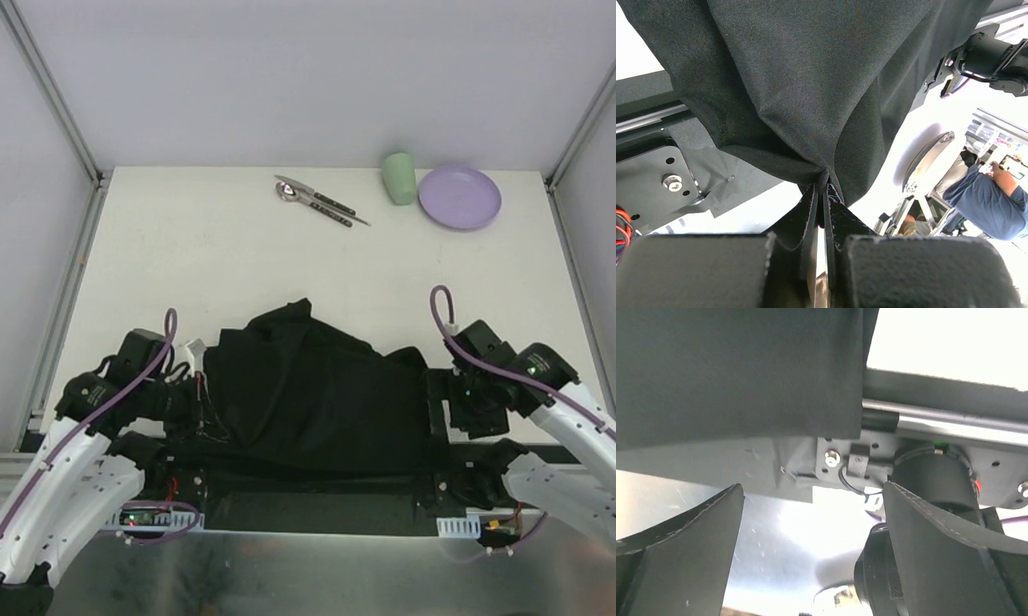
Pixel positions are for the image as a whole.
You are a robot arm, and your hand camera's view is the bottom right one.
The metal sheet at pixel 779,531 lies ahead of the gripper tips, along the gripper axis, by 7.6 cm.
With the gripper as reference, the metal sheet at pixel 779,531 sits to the left.
